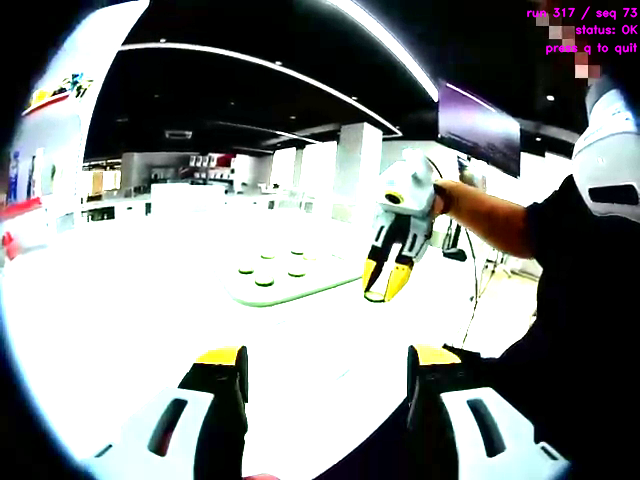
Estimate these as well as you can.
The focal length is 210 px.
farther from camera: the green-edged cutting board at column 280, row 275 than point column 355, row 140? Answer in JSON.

{"value": false}

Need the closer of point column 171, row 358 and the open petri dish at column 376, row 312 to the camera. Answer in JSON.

{"value": "point column 171, row 358"}

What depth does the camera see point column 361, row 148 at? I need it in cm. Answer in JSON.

{"value_cm": 431.0}

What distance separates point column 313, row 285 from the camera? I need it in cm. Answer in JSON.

{"value_cm": 33.8}

